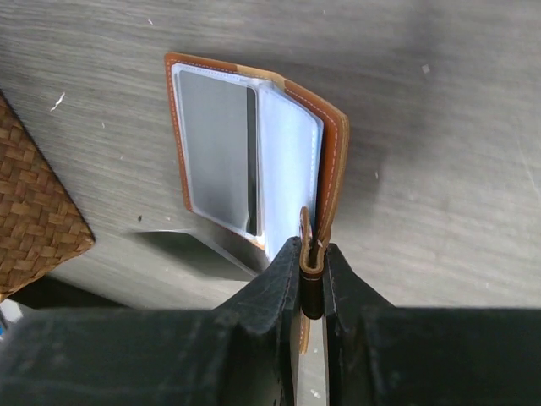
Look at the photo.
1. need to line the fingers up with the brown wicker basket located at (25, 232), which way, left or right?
Left
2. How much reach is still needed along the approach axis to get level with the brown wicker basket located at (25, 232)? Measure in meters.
0.075 meters
